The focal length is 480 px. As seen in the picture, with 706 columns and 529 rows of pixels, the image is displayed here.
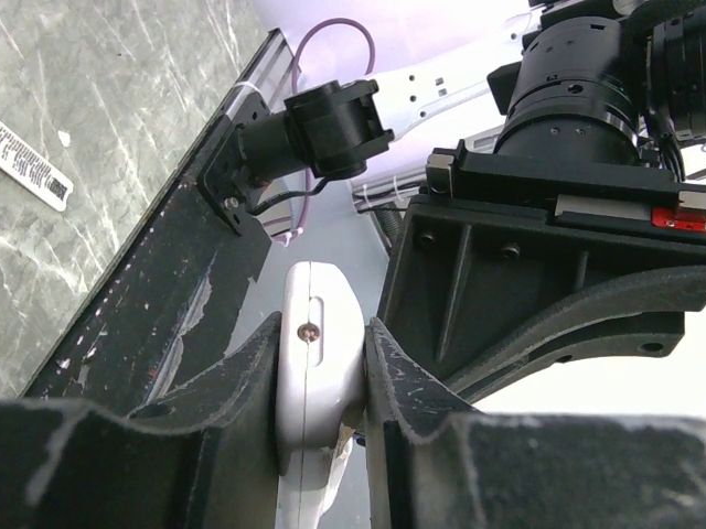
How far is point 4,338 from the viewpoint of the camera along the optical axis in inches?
9.44

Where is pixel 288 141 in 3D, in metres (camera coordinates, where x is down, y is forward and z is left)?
(-0.120, 0.465, 0.063)

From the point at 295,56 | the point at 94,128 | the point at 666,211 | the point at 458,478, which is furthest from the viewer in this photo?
the point at 295,56

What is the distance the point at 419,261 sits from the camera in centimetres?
17.3

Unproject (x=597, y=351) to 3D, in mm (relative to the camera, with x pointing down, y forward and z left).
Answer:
(32, 176, -91)

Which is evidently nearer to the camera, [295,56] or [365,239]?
[295,56]

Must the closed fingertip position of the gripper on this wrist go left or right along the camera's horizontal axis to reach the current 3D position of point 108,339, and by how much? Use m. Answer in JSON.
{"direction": "left", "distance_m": 0.146}

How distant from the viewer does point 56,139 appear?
296mm

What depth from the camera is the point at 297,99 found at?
44.1cm

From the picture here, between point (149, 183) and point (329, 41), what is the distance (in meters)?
0.450

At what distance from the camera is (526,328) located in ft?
0.490

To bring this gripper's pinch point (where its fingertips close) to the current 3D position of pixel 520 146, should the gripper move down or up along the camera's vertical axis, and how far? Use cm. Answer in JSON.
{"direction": "up", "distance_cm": 6.5}

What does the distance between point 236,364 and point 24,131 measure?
26.5 cm

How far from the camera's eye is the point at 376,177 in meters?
0.839

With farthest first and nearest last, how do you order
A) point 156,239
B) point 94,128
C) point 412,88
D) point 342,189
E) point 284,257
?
point 342,189, point 284,257, point 412,88, point 156,239, point 94,128

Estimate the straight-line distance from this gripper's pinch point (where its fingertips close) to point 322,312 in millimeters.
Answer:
39

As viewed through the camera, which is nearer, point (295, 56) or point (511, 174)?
point (511, 174)

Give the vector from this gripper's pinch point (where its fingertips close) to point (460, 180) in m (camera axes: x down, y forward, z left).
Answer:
(-0.048, 0.021, -0.045)

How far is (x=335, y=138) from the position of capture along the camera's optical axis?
436 mm

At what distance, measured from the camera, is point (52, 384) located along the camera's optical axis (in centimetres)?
25.6

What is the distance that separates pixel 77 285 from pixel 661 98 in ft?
1.044

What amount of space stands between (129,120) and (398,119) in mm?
231

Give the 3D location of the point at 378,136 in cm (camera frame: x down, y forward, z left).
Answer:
(-12.0, 44.6, -2.4)

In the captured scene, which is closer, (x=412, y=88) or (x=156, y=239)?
(x=156, y=239)

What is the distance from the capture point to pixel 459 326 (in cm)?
16.0

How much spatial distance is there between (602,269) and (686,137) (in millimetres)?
89

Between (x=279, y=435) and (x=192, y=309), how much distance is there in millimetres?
295
